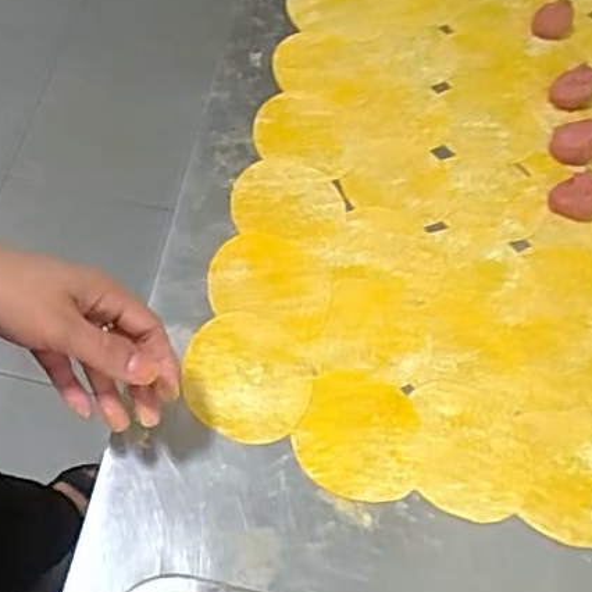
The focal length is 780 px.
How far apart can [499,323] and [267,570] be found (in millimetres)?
228

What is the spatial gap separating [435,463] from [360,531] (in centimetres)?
6.4

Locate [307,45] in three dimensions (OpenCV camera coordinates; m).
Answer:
(0.009, -0.212, 0.646)

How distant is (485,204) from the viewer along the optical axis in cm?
59.6

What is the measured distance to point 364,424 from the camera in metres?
0.506

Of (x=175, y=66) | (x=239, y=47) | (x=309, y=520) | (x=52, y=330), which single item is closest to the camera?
(x=52, y=330)

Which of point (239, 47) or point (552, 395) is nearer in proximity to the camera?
point (552, 395)

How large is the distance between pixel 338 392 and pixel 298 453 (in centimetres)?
4.9

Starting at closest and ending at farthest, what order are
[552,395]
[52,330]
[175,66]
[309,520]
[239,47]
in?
1. [52,330]
2. [309,520]
3. [552,395]
4. [239,47]
5. [175,66]

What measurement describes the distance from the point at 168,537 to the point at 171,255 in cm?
18.7

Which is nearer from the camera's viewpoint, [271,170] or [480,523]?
[480,523]

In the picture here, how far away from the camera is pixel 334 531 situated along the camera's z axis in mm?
475

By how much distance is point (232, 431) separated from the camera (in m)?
0.494

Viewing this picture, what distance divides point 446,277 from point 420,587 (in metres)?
0.207

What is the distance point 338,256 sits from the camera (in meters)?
0.558

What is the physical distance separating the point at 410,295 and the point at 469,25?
0.908 feet

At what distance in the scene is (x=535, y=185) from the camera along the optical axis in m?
0.607

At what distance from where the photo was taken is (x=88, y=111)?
1.499 metres

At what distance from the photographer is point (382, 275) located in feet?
1.826

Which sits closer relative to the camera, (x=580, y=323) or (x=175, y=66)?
(x=580, y=323)

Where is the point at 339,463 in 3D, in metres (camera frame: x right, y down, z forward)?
(0.025, 0.102, 0.491)

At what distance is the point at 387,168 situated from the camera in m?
0.596

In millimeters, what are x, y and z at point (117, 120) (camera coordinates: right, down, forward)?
(-340, -334, 1425)
